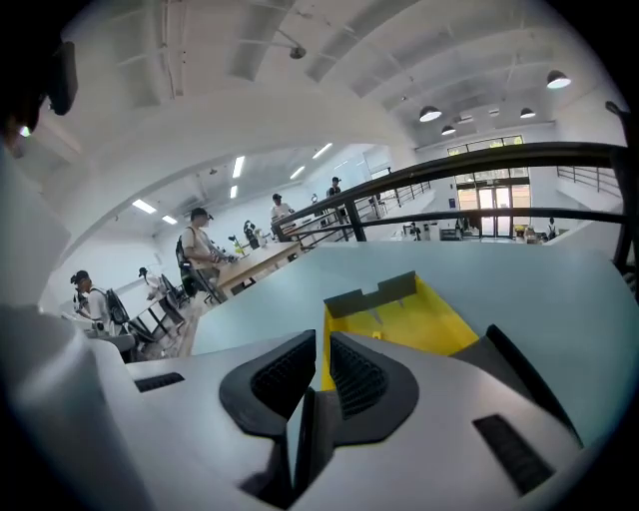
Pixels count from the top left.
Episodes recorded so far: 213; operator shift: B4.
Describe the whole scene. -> A black two-fingered gripper is held over a pale table with an open yellow container on it. Behind it is a large white room with a curved ceiling, hanging lamps and black railings. Several people wearing caps are at tables on the left, and there are glass doors at the back.
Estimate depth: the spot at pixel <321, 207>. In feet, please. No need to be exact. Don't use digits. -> four feet
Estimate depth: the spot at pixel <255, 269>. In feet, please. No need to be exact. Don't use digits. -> four feet
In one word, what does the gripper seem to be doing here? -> Reaching
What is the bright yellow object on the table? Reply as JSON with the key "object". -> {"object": "open box or bin"}
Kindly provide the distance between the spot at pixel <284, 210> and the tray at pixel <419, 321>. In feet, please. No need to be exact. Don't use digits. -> eleven feet
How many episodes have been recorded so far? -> So far, 213 episodes have been recorded.
